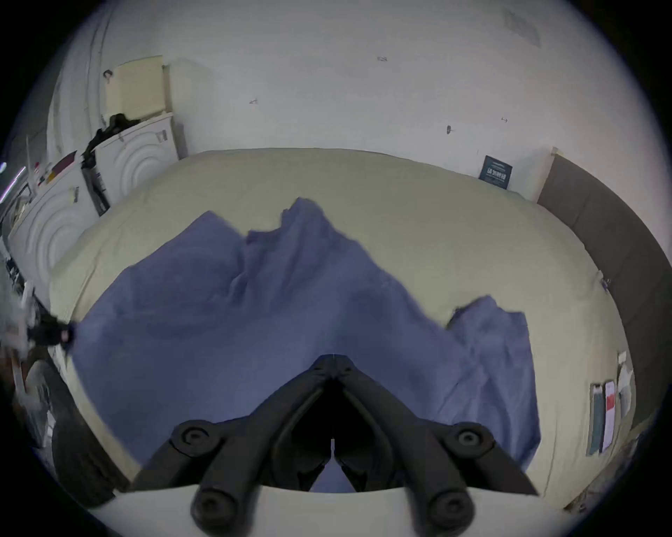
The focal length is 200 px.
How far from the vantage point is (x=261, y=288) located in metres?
0.233

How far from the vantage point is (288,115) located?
0.821m

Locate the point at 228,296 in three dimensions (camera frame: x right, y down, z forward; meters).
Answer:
(-0.136, 0.034, 0.226)

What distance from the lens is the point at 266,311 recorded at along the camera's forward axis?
0.216 m

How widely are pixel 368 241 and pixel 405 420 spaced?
26.6 cm

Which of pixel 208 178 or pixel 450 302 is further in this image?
pixel 208 178

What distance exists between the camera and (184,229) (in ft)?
1.025

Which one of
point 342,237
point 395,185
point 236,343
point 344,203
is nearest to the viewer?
point 236,343

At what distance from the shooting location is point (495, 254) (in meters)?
0.301

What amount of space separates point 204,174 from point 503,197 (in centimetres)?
112.2

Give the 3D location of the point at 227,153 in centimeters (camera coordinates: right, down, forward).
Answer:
(-52.4, -56.0, 76.6)

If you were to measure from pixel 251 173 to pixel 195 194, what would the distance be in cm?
17.8

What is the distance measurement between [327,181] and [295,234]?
234 millimetres

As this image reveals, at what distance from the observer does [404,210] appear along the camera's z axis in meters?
0.379

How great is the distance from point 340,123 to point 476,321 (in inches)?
39.23

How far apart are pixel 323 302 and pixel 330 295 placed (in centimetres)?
1.3

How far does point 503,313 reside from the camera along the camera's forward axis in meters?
0.214

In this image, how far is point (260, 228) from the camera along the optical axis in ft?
1.025

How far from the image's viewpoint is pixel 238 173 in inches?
20.34

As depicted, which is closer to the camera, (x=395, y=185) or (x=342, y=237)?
(x=342, y=237)

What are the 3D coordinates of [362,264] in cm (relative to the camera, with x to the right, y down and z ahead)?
(3.6, -0.6, 26.8)

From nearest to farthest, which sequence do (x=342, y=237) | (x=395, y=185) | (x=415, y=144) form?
(x=342, y=237), (x=395, y=185), (x=415, y=144)
